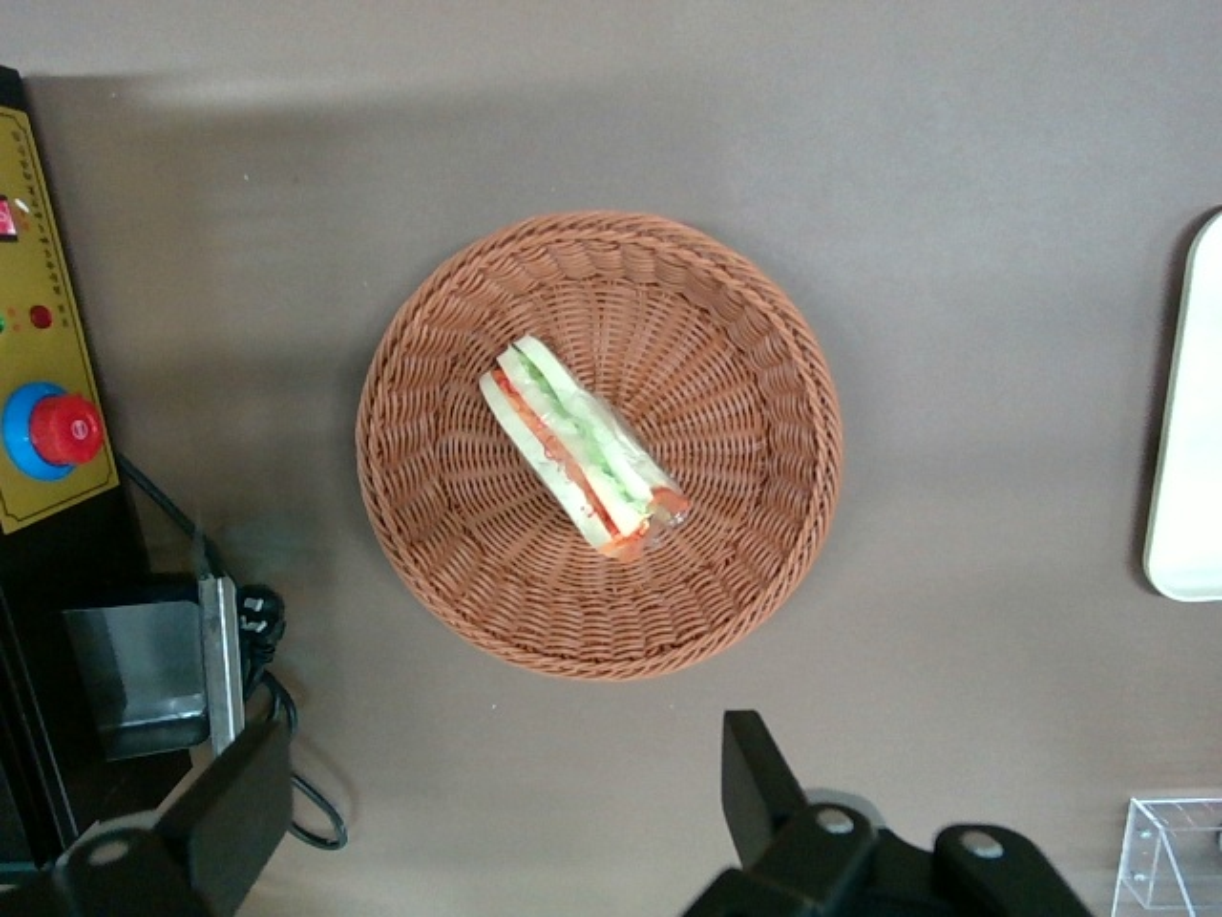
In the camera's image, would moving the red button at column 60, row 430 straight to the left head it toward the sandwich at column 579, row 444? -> No.
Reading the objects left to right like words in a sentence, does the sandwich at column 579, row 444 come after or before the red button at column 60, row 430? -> After.
